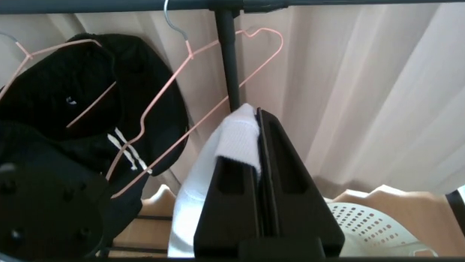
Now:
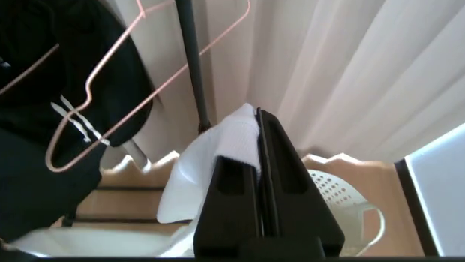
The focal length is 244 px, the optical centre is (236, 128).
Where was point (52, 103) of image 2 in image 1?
[108, 135]
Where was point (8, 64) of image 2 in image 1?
[75, 102]
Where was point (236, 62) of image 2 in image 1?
[270, 94]
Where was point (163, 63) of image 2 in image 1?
[201, 97]
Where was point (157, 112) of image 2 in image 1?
[192, 143]
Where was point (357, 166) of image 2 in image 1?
[400, 197]
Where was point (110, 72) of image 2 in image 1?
[155, 106]
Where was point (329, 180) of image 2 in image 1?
[371, 215]
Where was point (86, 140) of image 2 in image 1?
[133, 168]
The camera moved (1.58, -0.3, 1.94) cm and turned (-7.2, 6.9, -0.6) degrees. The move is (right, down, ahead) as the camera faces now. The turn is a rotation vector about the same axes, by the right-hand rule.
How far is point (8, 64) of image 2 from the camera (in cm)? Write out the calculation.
In image 1: (75, 102)
Lens distortion: too large to triangulate
Depth ≈ 41.8 cm
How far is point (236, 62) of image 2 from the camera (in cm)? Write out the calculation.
In image 1: (270, 94)
Lens distortion: small
Corrected for the turn = (270, 94) rotated by (7.2, -6.9, 0.6) degrees = (241, 63)
Shift in x = 241 - 236 = 5 px, too small to triangulate
Depth ≈ 74.3 cm
